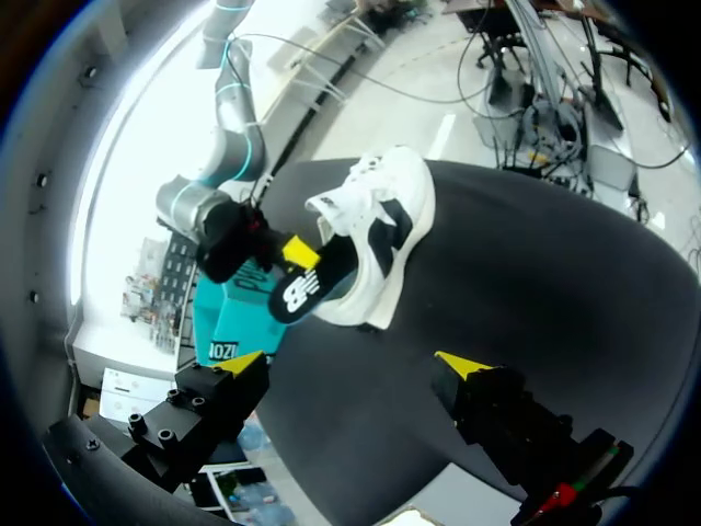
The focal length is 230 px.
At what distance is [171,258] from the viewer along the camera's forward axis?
6.884 feet

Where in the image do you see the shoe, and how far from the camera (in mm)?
(377, 236), 267 mm

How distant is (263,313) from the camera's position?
0.439m

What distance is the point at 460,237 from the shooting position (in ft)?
0.915

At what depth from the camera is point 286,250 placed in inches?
10.44

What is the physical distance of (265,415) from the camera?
1.588ft

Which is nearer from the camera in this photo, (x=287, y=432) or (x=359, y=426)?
(x=359, y=426)

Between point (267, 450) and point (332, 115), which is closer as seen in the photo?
point (267, 450)

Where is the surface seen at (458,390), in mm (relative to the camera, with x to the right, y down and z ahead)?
(40, 46, 72)

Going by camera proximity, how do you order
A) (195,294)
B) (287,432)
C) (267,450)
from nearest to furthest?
1. (287,432)
2. (195,294)
3. (267,450)

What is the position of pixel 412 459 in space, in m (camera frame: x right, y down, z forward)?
(0.083, 0.259, 0.227)

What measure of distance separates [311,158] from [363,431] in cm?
264.4

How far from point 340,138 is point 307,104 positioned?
1272 millimetres

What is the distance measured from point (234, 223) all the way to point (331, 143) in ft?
7.608

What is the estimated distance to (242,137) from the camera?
0.325 metres

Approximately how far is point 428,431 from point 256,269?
0.544 m

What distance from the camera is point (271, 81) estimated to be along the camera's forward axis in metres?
2.202

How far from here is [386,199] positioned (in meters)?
0.292
